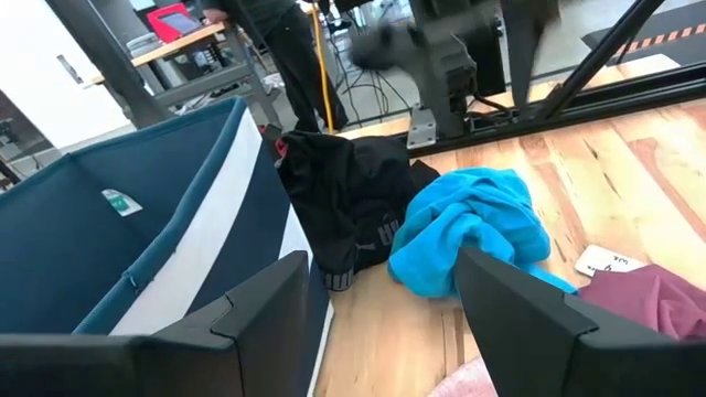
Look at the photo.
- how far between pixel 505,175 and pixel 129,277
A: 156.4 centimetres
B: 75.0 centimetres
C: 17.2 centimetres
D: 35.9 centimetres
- D
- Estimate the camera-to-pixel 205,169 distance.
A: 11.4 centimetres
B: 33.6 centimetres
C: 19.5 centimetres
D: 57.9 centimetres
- C
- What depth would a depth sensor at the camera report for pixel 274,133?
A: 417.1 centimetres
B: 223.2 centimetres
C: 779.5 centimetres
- B
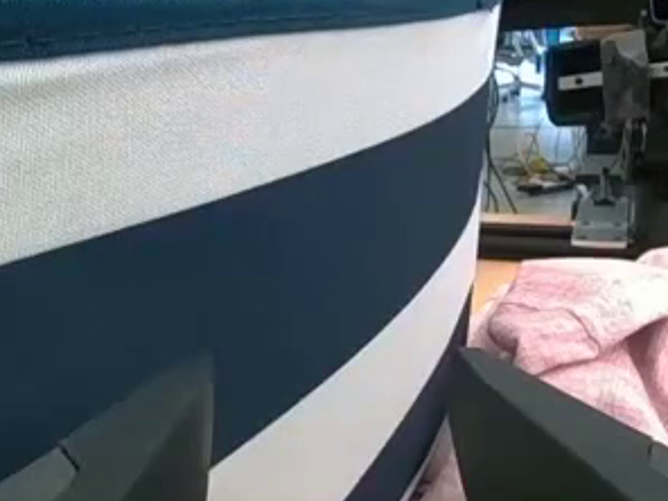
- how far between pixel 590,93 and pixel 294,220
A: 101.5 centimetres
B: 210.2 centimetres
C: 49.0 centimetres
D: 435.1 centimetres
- C
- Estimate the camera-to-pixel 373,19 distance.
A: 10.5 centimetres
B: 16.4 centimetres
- B
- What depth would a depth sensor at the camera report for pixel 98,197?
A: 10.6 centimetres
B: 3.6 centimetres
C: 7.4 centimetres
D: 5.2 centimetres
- A
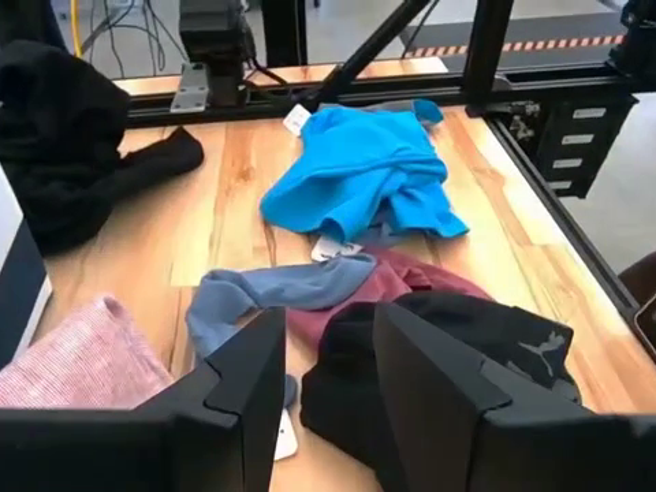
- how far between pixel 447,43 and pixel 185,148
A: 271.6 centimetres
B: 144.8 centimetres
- A
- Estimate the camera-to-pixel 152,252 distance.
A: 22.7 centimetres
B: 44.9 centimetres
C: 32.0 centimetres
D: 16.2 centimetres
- B
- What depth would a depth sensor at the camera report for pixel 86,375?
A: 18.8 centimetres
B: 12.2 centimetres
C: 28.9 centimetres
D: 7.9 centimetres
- A
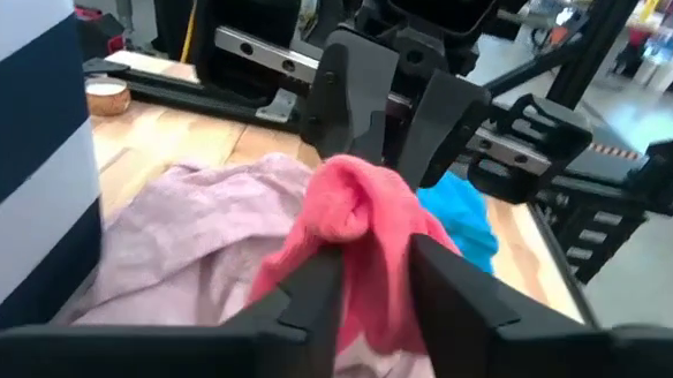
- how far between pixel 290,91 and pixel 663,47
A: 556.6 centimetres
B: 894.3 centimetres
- A
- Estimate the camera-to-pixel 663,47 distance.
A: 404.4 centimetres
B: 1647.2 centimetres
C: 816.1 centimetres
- A
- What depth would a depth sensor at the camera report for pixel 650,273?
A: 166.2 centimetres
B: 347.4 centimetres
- A
